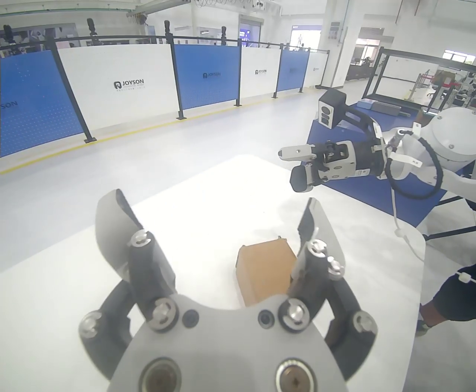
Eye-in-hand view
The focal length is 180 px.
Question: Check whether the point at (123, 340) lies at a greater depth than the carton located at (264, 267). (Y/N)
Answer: N

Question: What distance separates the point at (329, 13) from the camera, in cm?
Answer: I'd say 418 centimeters.

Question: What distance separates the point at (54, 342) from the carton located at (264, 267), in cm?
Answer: ~34 centimeters

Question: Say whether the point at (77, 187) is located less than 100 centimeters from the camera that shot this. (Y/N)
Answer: N

